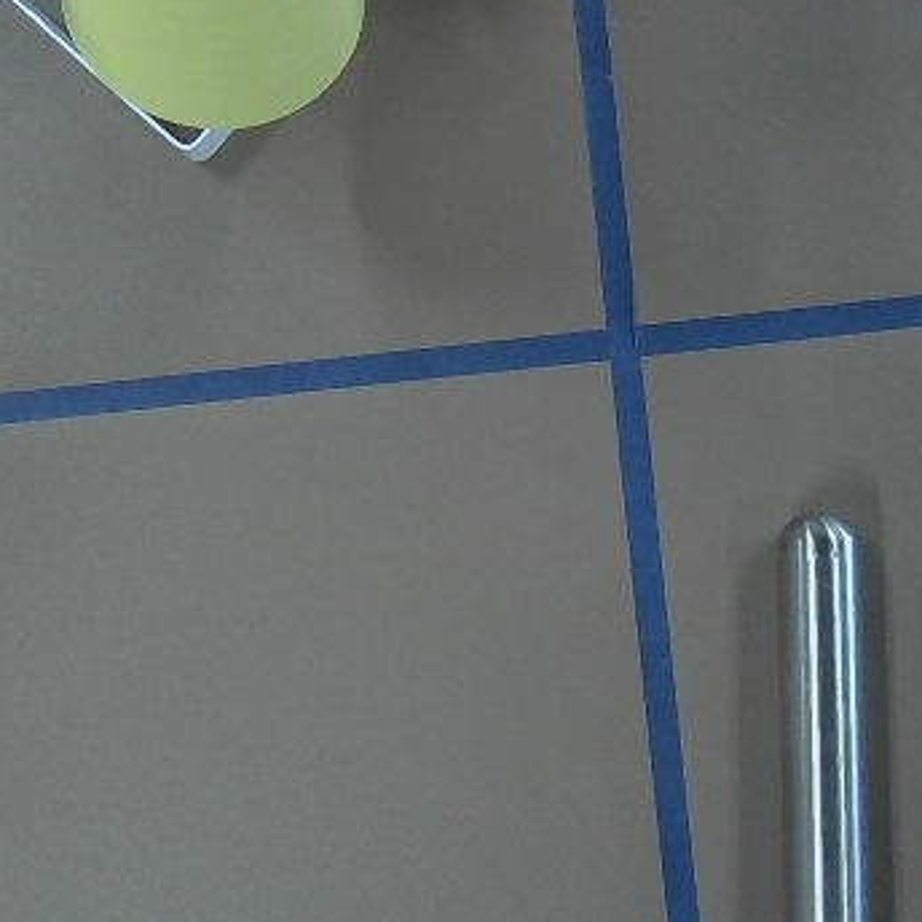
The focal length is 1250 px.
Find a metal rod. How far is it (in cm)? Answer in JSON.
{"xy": [824, 676], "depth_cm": 37.3}
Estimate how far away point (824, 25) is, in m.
0.391
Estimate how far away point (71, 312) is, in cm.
40.2
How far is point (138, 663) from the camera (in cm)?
39.9
